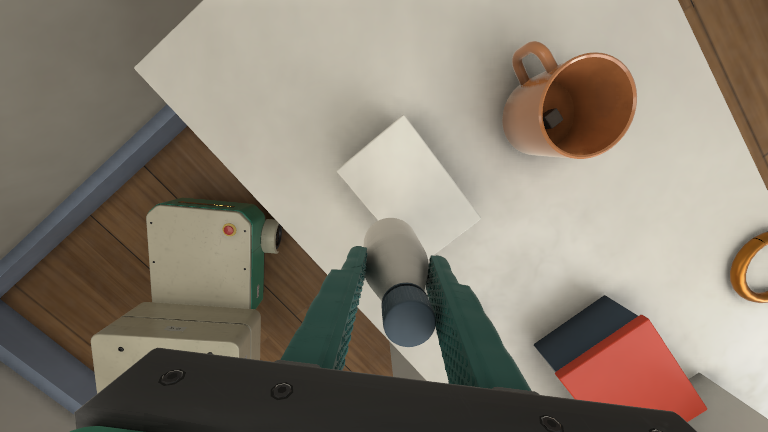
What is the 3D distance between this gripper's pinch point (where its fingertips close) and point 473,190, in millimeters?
234

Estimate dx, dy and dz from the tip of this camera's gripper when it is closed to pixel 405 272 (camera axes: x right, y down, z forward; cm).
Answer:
(0.4, -0.3, -3.3)

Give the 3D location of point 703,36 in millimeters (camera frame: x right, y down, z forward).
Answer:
(1280, -719, 1184)

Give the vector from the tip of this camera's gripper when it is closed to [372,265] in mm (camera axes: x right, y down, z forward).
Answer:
(-16, -3, -12)

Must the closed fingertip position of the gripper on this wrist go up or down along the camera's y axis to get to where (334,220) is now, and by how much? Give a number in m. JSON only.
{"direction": "up", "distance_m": 0.029}

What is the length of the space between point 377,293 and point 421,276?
0.095ft

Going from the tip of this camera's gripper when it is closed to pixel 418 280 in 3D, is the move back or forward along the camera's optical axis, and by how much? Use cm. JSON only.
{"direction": "back", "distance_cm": 3.4}

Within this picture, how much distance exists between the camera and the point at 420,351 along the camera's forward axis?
45.0 centimetres

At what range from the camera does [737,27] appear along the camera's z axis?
1182mm

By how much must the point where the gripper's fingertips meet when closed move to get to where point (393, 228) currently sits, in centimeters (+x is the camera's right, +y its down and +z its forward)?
(-0.2, -2.6, 2.0)

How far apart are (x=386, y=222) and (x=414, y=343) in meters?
0.116

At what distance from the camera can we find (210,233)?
1040 millimetres

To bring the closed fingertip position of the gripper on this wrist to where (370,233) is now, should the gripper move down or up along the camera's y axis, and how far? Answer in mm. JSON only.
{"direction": "up", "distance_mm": 21}

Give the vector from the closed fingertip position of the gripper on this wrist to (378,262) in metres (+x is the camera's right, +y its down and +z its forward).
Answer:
(-0.012, -0.006, -0.016)

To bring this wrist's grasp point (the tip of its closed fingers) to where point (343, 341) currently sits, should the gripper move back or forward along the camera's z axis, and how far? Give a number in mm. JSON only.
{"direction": "back", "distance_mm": 101}

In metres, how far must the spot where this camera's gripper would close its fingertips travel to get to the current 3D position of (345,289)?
0.074

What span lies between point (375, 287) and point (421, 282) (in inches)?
1.16

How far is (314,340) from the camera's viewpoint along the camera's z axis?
98 mm

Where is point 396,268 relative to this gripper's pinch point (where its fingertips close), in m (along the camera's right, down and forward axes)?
(-0.001, -0.004, -0.030)

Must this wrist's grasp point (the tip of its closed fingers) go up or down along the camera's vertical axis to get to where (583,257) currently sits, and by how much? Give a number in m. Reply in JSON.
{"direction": "down", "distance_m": 0.025}
